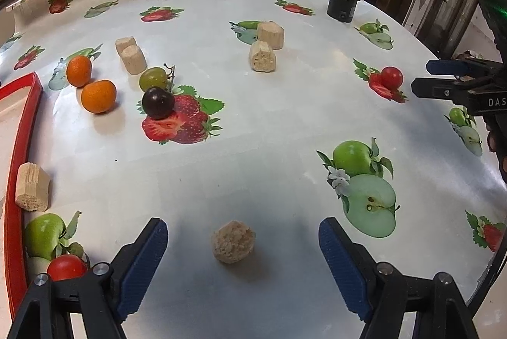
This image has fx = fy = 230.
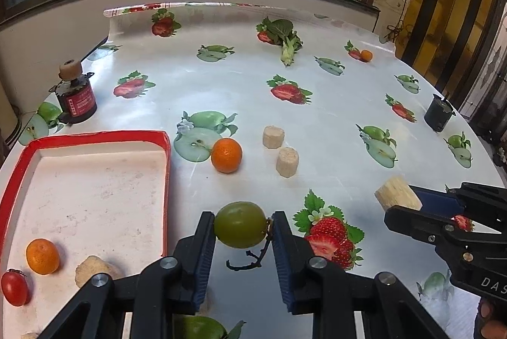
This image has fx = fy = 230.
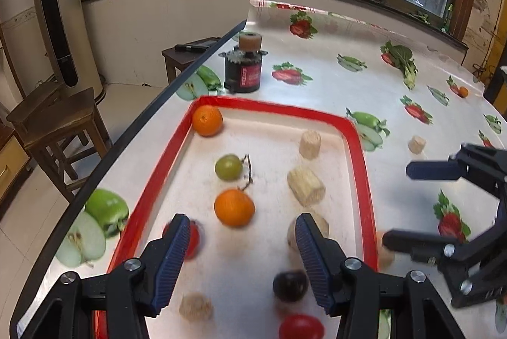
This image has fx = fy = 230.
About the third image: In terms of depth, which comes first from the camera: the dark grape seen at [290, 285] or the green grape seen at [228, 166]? The dark grape is the nearer one.
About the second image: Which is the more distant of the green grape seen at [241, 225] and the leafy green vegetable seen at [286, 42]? The leafy green vegetable, by depth.
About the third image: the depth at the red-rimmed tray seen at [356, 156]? Around 9.8 in.
